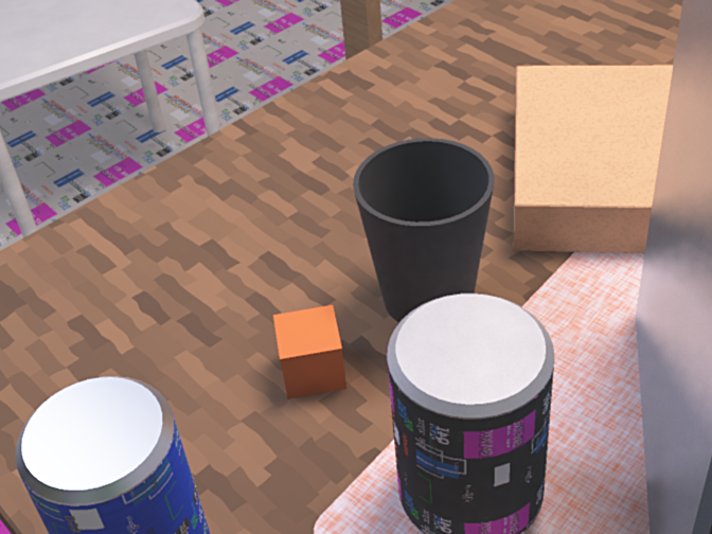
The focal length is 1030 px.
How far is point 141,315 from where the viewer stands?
0.65 meters

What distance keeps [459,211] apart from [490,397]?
0.673ft

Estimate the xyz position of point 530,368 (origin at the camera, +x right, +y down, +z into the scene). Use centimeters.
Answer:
(7.5, 4.4, 44.6)

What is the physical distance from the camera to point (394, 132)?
2.523 feet

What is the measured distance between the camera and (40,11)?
1.82 m

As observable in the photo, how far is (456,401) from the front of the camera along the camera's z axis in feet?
1.43

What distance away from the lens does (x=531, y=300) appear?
2.066 ft

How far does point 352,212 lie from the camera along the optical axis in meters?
0.71

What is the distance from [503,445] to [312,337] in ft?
0.52

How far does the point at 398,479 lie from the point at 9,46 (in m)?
1.45

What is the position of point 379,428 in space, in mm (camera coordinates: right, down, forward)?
(13, 89, 568)

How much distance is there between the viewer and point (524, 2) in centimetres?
89.4

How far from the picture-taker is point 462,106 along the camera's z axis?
787mm

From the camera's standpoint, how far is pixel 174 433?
428mm

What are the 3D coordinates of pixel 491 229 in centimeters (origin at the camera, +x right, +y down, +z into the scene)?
(8.9, -2.5, 68.2)

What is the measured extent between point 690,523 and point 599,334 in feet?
0.72

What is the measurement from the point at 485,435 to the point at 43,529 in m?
0.25
